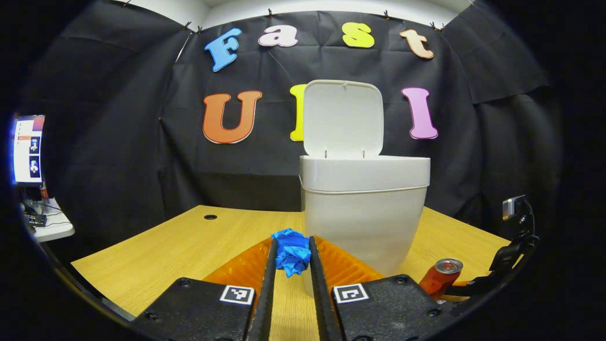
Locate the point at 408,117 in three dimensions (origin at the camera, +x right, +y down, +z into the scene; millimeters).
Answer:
(509, -278, 751)

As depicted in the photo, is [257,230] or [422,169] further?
[257,230]

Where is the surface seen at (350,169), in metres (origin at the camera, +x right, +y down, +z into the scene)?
(0.052, -0.001, 0.196)

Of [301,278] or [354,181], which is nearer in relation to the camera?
[354,181]

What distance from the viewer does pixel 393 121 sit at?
2.477 feet

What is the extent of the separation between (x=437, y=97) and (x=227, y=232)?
113.1 cm

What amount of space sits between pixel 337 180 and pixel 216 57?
1.065 meters

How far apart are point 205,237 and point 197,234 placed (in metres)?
0.032

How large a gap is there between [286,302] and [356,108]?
0.445 metres

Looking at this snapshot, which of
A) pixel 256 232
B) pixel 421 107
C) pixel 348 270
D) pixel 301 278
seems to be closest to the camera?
pixel 348 270

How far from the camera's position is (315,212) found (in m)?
0.207

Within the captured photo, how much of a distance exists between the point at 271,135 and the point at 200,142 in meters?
0.346

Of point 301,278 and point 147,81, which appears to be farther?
point 147,81

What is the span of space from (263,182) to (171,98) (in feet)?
2.374

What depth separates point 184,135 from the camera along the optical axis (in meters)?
0.758

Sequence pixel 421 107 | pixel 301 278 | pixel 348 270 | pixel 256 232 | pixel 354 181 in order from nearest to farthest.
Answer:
pixel 348 270 → pixel 354 181 → pixel 301 278 → pixel 256 232 → pixel 421 107

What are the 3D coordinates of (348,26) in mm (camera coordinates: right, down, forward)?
(283, -932, 732)

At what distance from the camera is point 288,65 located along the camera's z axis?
77.1 centimetres

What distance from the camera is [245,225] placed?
0.560 meters

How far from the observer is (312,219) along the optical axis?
0.691 ft

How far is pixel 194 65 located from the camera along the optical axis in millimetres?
741

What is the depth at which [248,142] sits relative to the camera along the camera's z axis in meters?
0.773

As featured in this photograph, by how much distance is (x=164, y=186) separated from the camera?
75.0cm
